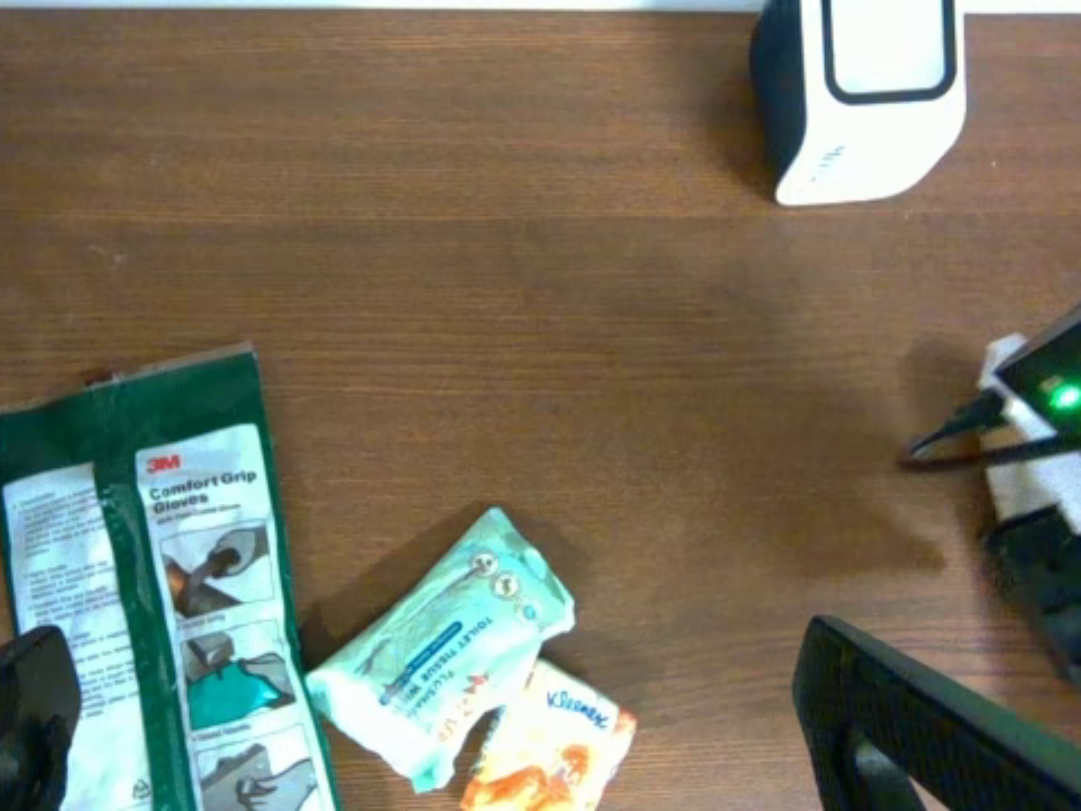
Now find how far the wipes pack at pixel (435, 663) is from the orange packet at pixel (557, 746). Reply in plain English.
6.7 cm

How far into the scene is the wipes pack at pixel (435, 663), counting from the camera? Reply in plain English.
I'd say 31.9 cm.

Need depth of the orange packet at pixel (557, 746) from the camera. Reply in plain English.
32.5 cm or so.

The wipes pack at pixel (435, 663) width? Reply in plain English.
I'd say 6.1 cm.

